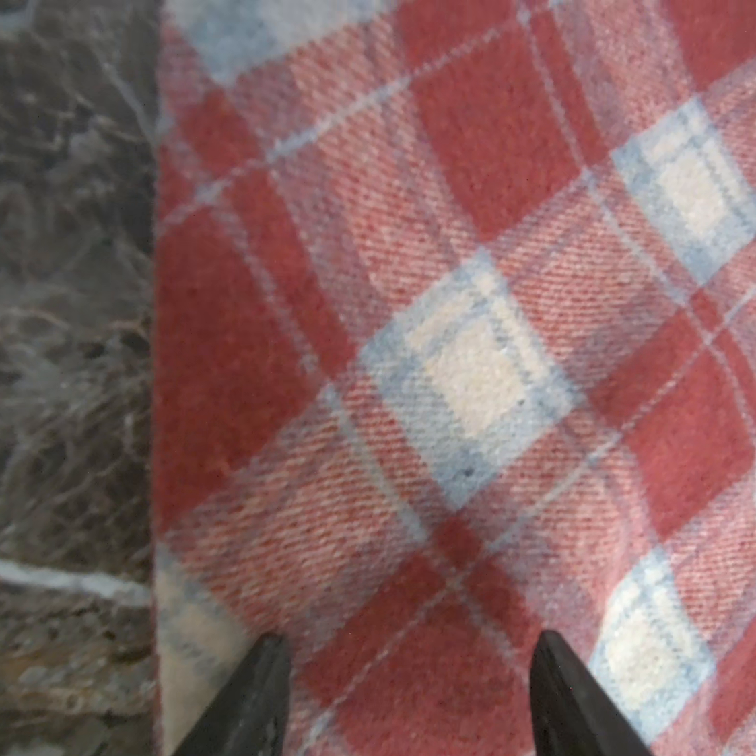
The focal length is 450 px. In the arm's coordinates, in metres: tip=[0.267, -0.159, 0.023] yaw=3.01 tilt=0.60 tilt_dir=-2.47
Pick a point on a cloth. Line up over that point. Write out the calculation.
Cloth: pixel (608, 284)
Going straight down, the gripper lands at: (387, 645)
Error right in the image ≈ 0.056 m
Error up in the image ≈ 0.077 m
Image right, in the arm's axes = (cos(yaw), sin(yaw)) = (cos(3.01), sin(3.01)) = (-0.991, 0.131)
Image up, in the arm's axes = (-sin(yaw), cos(yaw)) = (-0.131, -0.991)
Move = error right × image right + error up × image up = 0.056 × (-0.991, 0.131) + 0.077 × (-0.131, -0.991) = (-0.066, -0.069) m
New position = tip + move = (0.267, -0.159) + (-0.066, -0.069) = (0.201, -0.228) m
Length of the move = √((-0.066)² + (-0.069)²) = 0.095 m
Lined up before moving (within 0.02 m)? 0.095 ≥ 0.02, so no
